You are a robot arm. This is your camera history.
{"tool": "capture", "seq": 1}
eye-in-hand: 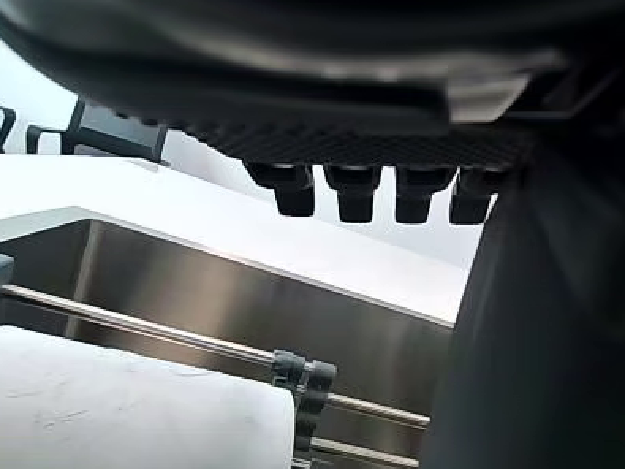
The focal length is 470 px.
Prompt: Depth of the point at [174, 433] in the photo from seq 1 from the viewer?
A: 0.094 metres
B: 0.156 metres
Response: B

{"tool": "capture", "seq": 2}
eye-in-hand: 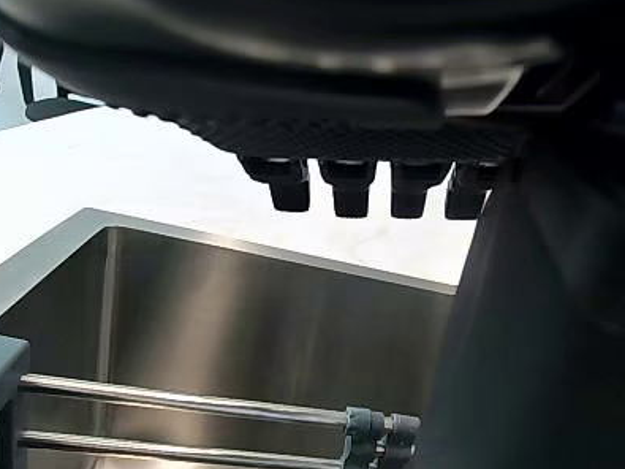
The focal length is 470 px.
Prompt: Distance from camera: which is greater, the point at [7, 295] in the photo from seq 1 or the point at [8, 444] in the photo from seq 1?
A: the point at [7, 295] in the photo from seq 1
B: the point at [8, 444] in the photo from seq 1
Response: A

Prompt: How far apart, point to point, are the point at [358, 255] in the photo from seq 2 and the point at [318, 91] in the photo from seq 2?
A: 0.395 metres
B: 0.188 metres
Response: A

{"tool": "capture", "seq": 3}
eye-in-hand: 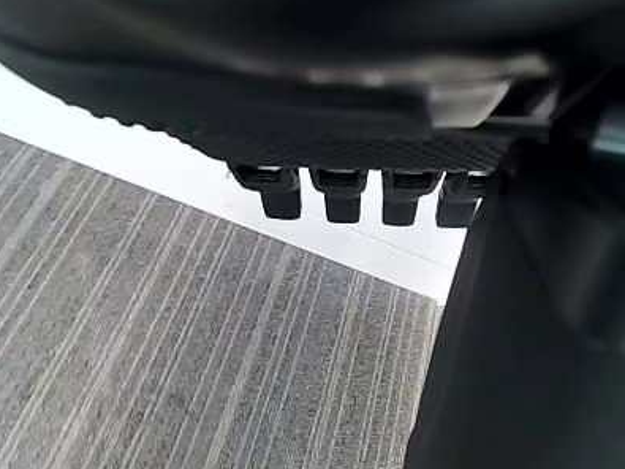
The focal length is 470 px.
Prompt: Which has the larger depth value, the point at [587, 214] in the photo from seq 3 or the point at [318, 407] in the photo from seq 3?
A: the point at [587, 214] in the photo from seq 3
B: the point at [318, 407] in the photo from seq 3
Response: B

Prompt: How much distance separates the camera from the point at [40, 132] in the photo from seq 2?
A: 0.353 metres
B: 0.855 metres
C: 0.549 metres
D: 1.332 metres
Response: C

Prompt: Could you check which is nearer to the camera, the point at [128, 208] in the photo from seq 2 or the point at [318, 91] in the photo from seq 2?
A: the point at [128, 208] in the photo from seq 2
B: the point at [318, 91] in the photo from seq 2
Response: B

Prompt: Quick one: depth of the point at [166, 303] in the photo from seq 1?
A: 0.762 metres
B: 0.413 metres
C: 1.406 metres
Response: B

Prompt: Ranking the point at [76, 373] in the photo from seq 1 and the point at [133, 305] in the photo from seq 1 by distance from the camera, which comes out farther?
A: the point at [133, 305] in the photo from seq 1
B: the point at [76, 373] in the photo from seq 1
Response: A

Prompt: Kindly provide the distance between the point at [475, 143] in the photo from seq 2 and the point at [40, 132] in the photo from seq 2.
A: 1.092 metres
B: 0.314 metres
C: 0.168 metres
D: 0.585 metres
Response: D

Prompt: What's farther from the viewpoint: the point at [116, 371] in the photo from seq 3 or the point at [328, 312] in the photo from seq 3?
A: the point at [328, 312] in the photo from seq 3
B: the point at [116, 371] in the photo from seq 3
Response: A

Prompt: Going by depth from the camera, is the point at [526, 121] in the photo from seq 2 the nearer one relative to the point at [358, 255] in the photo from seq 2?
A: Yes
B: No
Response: A

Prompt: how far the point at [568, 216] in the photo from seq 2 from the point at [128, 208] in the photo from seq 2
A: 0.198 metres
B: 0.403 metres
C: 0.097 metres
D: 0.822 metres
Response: B

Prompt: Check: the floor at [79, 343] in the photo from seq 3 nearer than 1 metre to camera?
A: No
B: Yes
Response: B

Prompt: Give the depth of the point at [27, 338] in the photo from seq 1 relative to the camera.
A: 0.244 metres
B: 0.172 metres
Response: B

